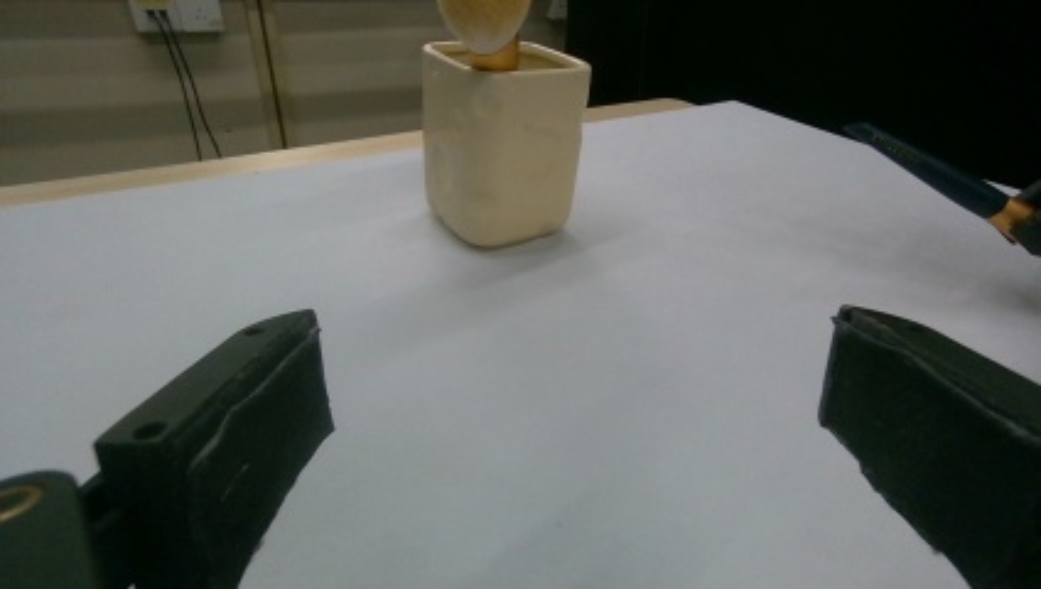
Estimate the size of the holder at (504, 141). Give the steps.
Actual size ≈ 10.2 cm
Edge pixels: (506, 72), (506, 244)
Apparent size = 244 - 72 = 172 px
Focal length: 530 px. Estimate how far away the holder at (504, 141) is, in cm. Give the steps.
Depth = focal length * actual size / apparent size = 530 * 10.2 / 172 = 31.4 cm
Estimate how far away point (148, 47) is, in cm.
113.8
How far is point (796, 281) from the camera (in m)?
0.340
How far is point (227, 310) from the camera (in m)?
0.270
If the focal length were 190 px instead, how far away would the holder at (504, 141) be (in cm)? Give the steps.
Depth = focal length * actual size / apparent size = 190 * 10.2 / 172 = 11.3 cm
